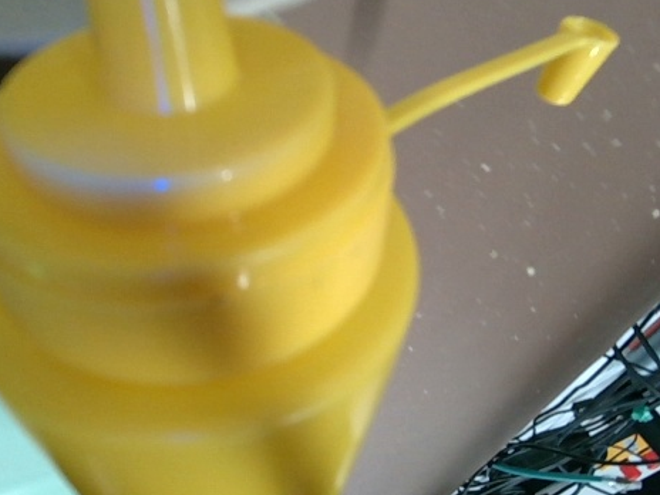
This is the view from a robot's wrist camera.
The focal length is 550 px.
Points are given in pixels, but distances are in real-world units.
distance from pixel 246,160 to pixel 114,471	5cm.
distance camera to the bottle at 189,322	7cm.
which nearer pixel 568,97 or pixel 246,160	Pixel 246,160.
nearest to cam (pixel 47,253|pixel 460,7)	Pixel 47,253.
